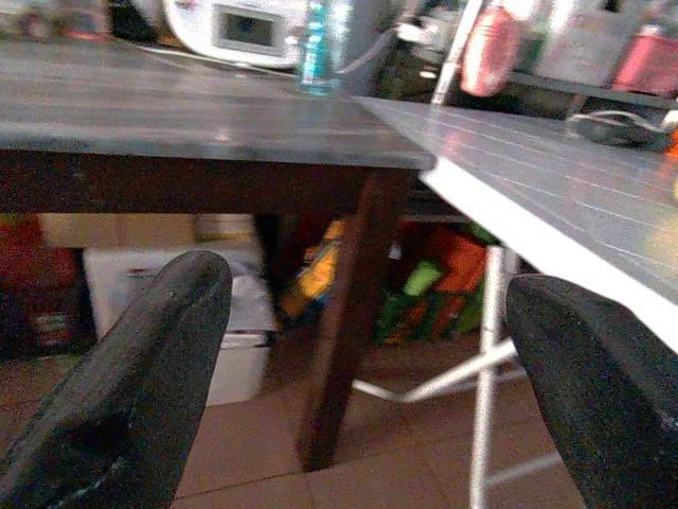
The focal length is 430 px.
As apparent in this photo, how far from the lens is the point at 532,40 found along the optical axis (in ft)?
2.916

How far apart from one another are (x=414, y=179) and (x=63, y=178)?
39.1 cm

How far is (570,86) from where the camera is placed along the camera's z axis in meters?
0.934

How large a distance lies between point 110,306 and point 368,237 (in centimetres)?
71.1

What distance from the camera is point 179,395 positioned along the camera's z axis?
0.072 m

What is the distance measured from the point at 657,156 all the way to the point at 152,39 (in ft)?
3.266

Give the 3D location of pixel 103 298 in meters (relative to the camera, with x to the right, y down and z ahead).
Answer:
(-0.542, 0.098, 0.968)

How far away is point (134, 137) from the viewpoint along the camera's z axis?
404 millimetres

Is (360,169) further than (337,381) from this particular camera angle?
No

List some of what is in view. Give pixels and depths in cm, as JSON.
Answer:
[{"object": "white appliance", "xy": [238, 30], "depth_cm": 75.1}]

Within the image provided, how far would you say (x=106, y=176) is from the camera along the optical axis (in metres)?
0.435

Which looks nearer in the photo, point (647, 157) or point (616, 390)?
point (616, 390)

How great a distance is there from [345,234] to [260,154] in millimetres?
196

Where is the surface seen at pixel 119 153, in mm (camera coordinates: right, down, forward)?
(-210, -96, 402)

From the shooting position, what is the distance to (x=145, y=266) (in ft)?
3.098

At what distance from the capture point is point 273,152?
452 mm

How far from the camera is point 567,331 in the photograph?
0.080m

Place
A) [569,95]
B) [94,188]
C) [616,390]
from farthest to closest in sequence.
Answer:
[569,95]
[94,188]
[616,390]
